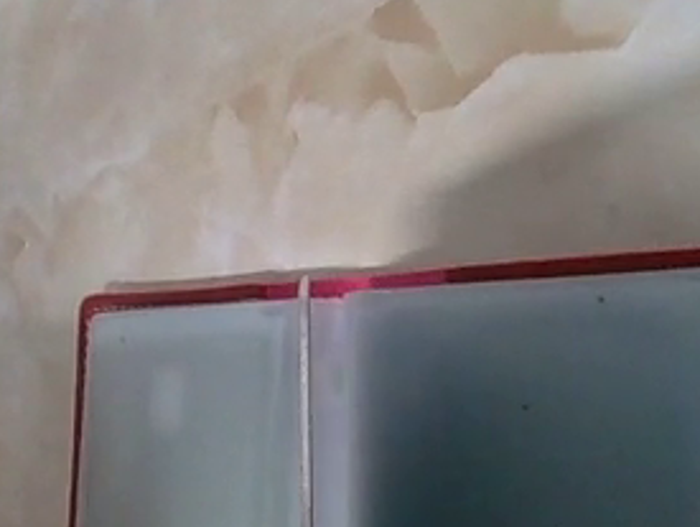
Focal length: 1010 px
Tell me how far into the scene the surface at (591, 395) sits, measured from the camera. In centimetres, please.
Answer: Close to 10.6 cm.
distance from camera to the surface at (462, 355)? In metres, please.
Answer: I'd estimate 0.119 m.
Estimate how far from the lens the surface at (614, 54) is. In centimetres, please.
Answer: The depth is 12.7 cm.
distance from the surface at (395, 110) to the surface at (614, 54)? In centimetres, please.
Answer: About 3.8 cm, straight-line.
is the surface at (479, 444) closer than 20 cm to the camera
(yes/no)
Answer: yes
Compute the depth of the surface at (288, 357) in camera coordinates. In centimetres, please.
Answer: That's 14.4 cm.
